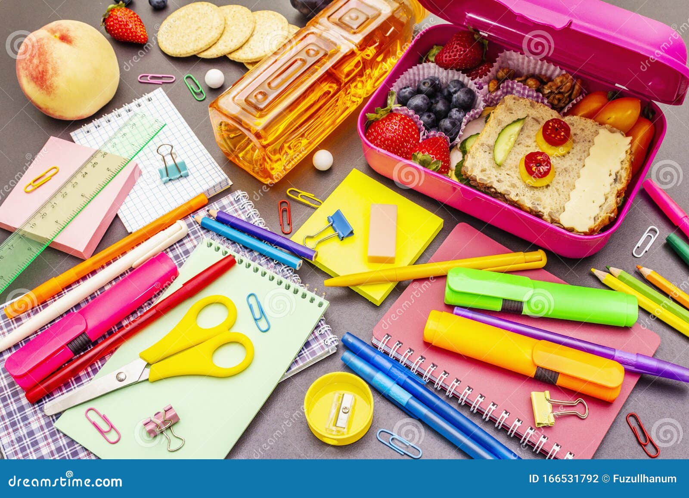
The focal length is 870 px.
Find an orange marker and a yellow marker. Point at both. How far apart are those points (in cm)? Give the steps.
Orange marker: pixel (100, 258), depth ≈ 54.5 cm
Yellow marker: pixel (442, 268), depth ≈ 53.2 cm
Offset in the image plane ≈ 21.2 cm
Depth offset = 54.5 - 53.2 = 1.3 cm
Total distance = √(offset in the image plane² + depth offset²) = √(21.2² + 1.3²) = 21.2 cm
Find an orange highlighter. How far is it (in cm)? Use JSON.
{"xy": [526, 354], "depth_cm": 50.2}
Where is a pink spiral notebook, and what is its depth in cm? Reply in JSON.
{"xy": [494, 380], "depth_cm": 51.0}
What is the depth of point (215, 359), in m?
0.516
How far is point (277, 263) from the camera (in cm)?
55.0
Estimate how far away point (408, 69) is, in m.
0.581
